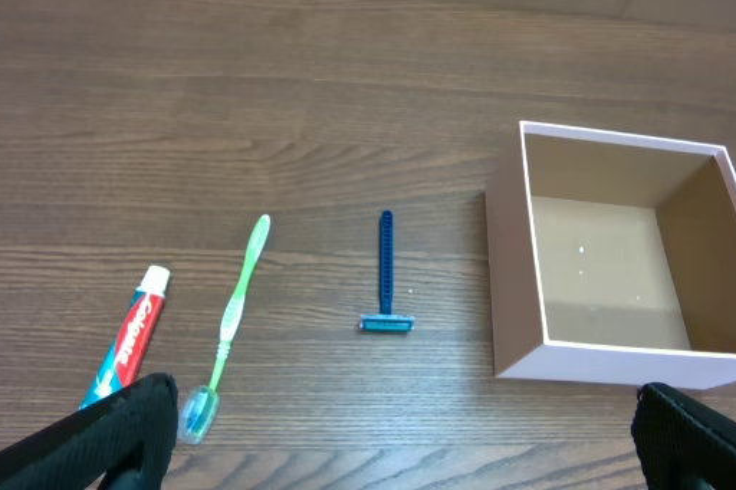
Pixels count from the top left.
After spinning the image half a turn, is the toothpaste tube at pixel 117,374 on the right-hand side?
yes
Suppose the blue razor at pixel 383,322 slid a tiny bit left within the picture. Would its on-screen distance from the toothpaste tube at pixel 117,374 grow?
no
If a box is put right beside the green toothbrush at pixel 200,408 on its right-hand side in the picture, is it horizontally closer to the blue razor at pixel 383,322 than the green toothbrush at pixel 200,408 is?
yes
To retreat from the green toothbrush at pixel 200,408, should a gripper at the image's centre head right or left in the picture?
right
